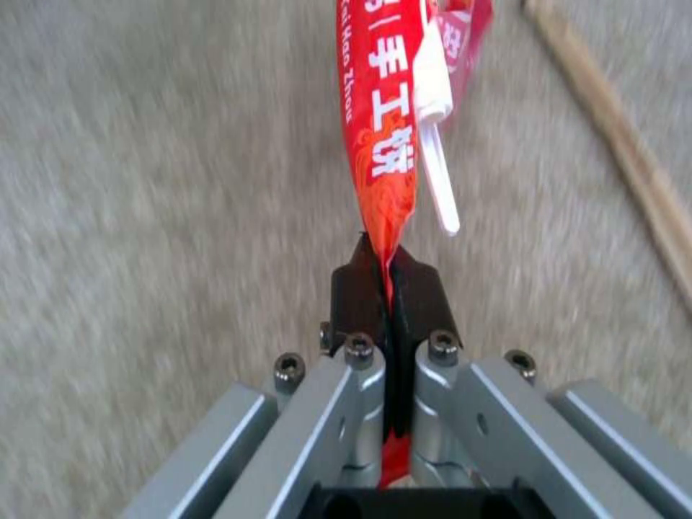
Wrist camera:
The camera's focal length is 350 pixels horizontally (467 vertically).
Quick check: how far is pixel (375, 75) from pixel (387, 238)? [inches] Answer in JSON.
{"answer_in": 1.8}
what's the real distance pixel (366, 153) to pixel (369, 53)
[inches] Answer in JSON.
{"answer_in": 1.2}
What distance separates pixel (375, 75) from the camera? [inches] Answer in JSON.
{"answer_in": 5.2}
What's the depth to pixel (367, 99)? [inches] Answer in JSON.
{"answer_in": 5.2}
